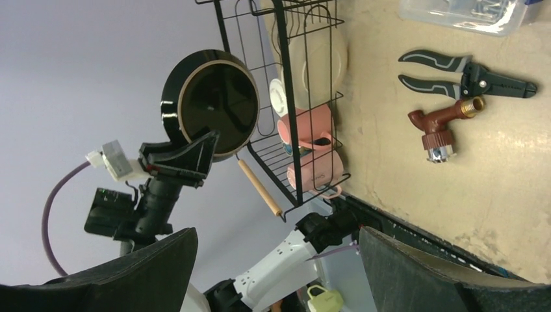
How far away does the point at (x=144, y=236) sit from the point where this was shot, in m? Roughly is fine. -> approx. 0.47 m
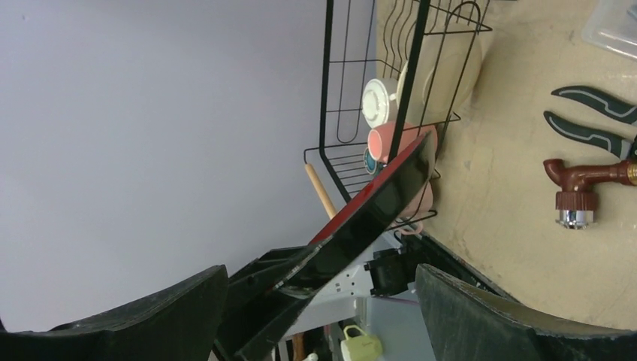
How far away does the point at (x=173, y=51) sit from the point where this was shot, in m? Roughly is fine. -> approx. 0.67 m
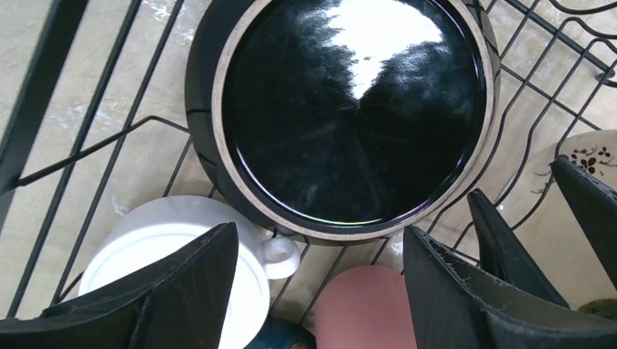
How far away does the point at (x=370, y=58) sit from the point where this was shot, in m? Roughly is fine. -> approx. 0.22 m
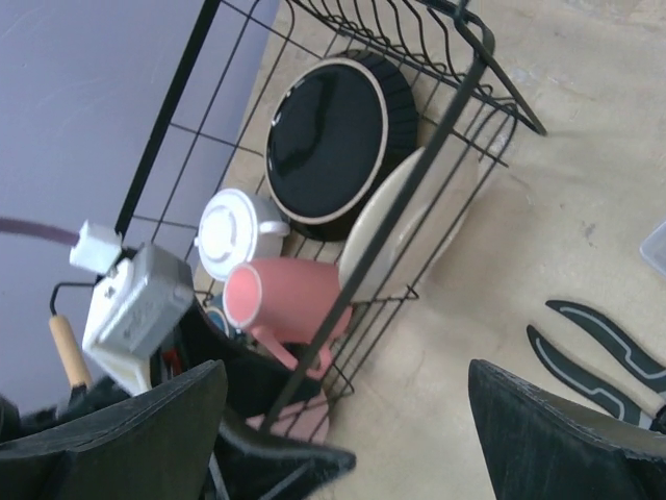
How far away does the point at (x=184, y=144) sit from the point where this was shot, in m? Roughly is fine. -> approx. 0.61 m
